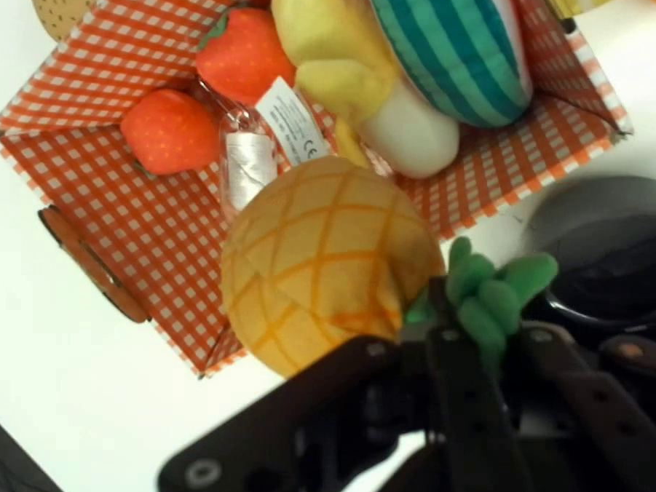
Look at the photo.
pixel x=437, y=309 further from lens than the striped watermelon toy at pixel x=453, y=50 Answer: No
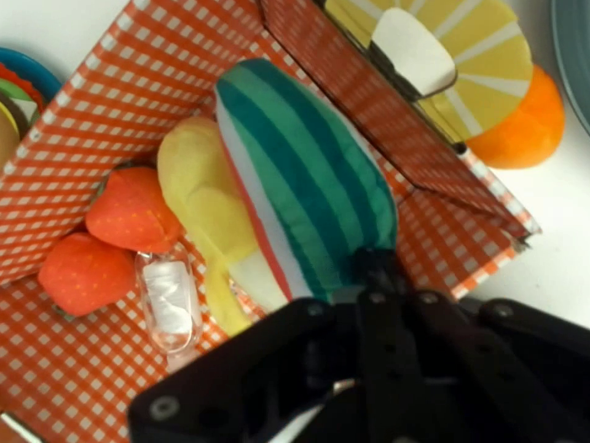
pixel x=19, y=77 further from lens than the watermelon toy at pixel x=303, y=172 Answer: Yes
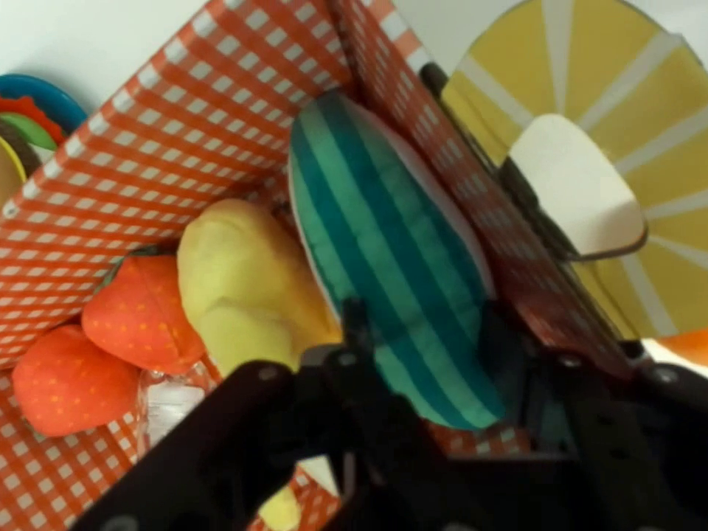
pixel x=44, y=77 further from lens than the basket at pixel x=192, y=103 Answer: Yes
